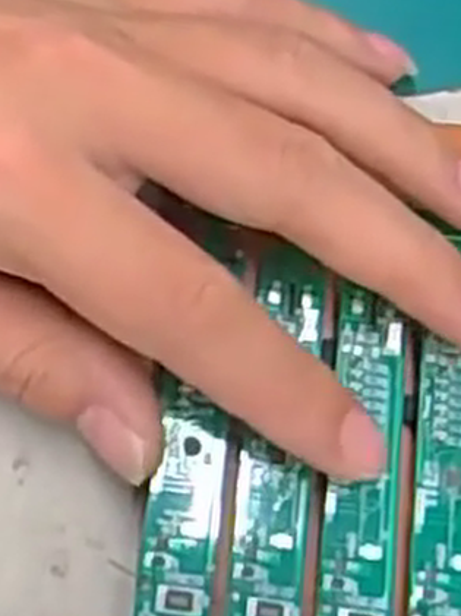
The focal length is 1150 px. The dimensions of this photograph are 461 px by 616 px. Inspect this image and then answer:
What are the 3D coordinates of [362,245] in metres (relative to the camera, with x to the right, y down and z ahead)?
(0.024, -0.012, 0.214)

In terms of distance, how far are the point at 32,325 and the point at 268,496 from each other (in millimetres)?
56

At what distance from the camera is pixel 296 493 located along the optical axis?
228 millimetres

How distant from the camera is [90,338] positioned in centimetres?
22.1

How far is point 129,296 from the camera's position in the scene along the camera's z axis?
19.9cm

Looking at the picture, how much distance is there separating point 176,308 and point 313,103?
1.97 inches

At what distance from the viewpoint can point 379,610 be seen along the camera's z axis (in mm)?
225

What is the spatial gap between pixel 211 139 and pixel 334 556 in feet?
0.270

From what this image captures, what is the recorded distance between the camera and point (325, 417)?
0.689 feet

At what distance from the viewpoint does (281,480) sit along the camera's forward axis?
0.228m

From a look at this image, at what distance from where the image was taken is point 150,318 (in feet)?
0.654

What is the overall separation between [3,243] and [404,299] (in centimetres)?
7.5

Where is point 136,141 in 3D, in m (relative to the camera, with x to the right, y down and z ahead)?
(-0.017, -0.030, 0.207)

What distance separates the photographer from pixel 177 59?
21.6 centimetres

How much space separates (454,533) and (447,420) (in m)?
0.021

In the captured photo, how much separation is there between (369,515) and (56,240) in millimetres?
82

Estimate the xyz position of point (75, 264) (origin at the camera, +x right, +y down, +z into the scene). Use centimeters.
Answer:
(-2.7, -0.8, 19.9)

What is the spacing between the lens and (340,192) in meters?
0.211
